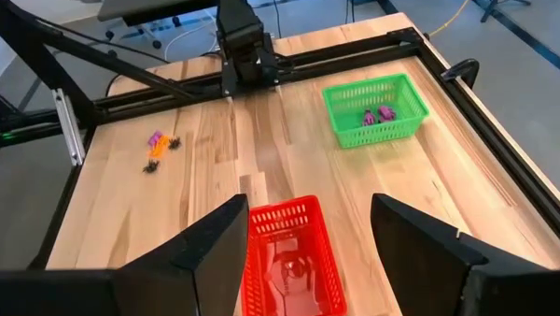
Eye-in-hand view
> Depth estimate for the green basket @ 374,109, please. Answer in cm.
Around 56.6 cm.
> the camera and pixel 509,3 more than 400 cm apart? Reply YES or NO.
NO
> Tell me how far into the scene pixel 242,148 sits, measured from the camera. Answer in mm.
The camera is 561 mm from pixel 242,148.
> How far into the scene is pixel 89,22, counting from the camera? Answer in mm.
Somewhere near 2988 mm.
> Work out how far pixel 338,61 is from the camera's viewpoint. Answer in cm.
Roughly 65.4 cm.
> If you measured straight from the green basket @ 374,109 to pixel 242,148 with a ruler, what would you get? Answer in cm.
Estimated: 26.0 cm.
